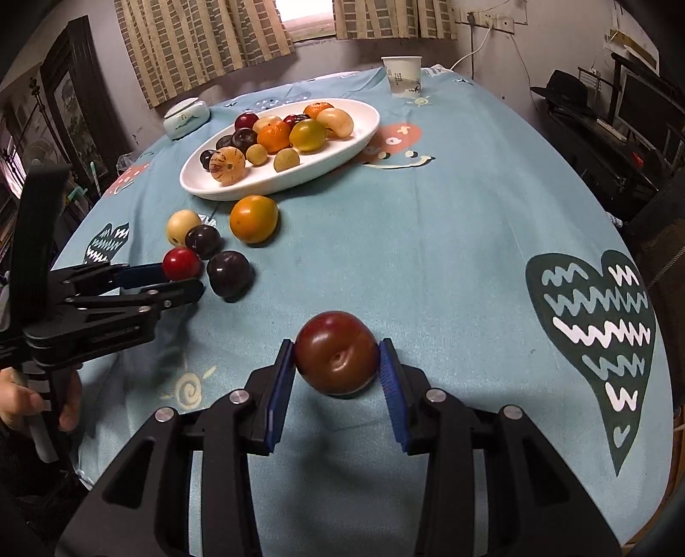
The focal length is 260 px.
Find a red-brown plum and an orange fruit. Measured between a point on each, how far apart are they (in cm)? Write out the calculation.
Red-brown plum: at (336, 358), depth ≈ 11.1 cm
Orange fruit: at (254, 219), depth ≈ 18.9 cm
Offset across the image ≈ 10.2 cm
Depth offset = 18.9 − 11.1 = 7.8 cm
Distance = √(offset across the image² + depth offset²) = √(10.2² + 7.8²) = 12.8 cm
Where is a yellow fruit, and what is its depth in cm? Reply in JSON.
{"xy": [182, 226], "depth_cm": 20.8}
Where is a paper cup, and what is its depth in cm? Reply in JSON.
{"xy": [403, 77], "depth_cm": 34.6}
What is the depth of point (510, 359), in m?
0.11
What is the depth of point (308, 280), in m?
0.17
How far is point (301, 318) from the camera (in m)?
0.16
